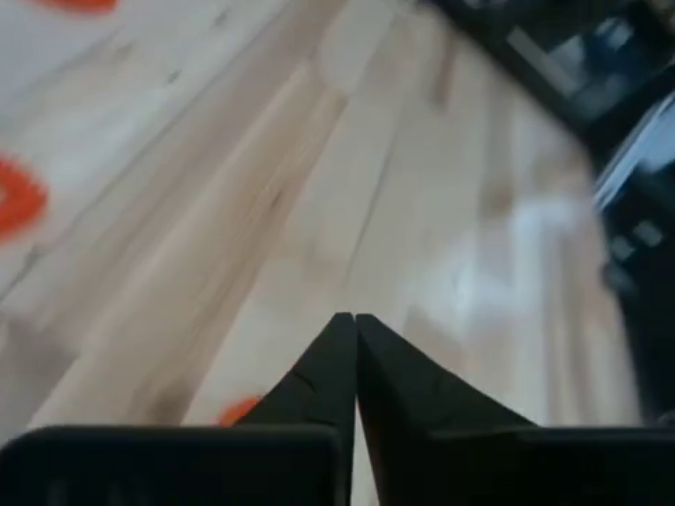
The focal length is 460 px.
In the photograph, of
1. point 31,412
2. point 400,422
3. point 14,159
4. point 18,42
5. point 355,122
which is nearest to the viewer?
point 400,422

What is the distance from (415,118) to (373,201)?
12.9cm

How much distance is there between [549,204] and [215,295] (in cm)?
38.4

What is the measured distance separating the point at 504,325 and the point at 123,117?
0.268 meters

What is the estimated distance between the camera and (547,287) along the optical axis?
0.381 m

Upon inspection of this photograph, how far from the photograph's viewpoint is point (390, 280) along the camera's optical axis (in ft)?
0.891

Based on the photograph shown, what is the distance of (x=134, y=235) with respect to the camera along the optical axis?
7.50 inches

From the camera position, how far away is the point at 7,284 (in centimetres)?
15.3

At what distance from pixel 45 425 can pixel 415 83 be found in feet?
1.283

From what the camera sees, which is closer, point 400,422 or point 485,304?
point 400,422

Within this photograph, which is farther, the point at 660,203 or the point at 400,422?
the point at 660,203

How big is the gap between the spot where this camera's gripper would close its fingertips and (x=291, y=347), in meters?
0.106

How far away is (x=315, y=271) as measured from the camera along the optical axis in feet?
0.792

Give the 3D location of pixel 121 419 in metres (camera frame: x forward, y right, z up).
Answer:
(0.154, -0.076, -0.058)

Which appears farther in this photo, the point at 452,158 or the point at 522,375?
the point at 452,158

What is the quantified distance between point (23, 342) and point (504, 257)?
0.321m

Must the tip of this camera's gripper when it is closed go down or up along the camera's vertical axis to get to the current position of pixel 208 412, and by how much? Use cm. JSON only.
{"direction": "down", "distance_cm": 4.2}

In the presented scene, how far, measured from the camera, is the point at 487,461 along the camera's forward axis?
1.73 inches

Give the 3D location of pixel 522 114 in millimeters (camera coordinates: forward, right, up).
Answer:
(555, 220, 166)

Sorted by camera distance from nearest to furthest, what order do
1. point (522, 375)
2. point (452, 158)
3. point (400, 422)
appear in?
point (400, 422) < point (522, 375) < point (452, 158)

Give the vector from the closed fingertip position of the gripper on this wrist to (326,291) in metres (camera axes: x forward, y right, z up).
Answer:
(0.130, -0.010, 0.000)

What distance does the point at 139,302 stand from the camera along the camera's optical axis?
0.178m

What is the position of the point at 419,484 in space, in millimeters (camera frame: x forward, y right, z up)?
(62, 11, -32)

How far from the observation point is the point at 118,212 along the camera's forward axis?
19.1 centimetres

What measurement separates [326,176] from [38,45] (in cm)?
16.3

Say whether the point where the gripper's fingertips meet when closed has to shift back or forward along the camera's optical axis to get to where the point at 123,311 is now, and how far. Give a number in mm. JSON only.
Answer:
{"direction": "forward", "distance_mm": 63}

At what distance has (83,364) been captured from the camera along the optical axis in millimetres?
155
